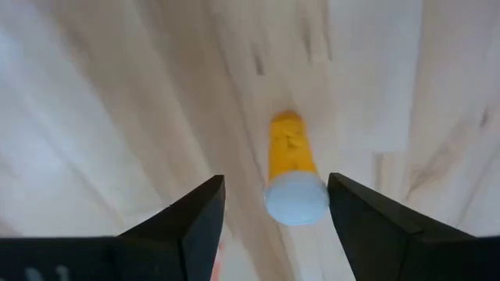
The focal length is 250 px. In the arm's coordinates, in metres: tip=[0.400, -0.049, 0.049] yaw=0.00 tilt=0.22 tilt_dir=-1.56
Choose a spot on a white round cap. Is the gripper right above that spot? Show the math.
White round cap: pixel (295, 196)
Spot straight below the gripper: (276, 184)
Gap right in the image ≈ 0.006 m
Gap up in the image ≈ 0.003 m
Image right, in the arm's axes = (cos(yaw), sin(yaw)) = (cos(0.00), sin(0.00)) = (1.000, 0.000)
Image up, in the arm's axes = (-sin(yaw), cos(yaw)) = (0.000, 1.000)
Move = gap right × image right + gap up × image up = 0.006 × (1.000, 0.000) + 0.003 × (0.000, 1.000) = (0.006, 0.003) m
Goal = tip + move = (0.400, -0.049) + (0.006, 0.003) = (0.406, -0.046) m
Length of the move = √(0.006² + 0.003²) = 0.007 m
Lined up (within 0.02 m)? 0.007 < 0.02, so yes
